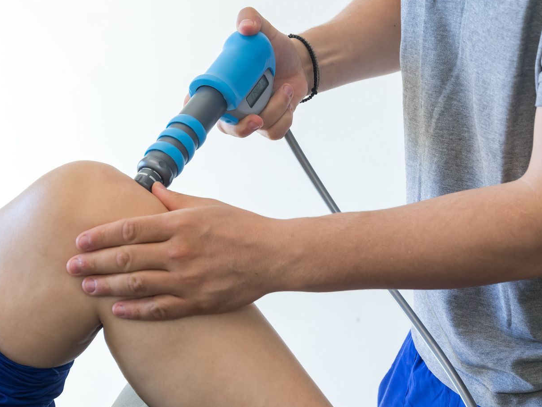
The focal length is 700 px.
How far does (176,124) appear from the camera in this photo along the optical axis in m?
0.80

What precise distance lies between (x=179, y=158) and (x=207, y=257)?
0.14 m

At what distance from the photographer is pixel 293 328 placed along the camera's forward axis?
6.14ft

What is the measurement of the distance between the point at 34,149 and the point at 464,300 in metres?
1.51

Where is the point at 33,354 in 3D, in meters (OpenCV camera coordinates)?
(-0.24, 0.15, 0.72)

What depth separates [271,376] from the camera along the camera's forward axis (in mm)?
705

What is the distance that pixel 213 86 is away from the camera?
2.82ft

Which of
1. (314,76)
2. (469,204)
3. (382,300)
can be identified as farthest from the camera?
(382,300)

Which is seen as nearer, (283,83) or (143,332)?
(143,332)

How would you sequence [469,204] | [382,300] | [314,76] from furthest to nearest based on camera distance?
[382,300]
[314,76]
[469,204]

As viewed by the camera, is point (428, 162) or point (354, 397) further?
point (354, 397)

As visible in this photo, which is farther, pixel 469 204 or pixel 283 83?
pixel 283 83

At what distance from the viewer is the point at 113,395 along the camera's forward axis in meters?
2.07

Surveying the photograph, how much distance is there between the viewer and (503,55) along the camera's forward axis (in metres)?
0.76

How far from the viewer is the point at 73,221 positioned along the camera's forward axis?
28.3 inches

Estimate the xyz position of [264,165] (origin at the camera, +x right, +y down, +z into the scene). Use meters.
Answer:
(-0.02, -0.10, 1.86)

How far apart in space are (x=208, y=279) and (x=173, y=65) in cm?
128

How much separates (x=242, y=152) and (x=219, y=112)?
1.00m

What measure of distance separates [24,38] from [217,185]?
0.72m

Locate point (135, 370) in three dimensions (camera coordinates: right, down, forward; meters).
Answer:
(-0.14, 0.17, 0.72)

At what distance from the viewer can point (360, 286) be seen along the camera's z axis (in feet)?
2.31

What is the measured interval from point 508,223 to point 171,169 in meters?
0.35

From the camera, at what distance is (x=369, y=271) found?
69 centimetres
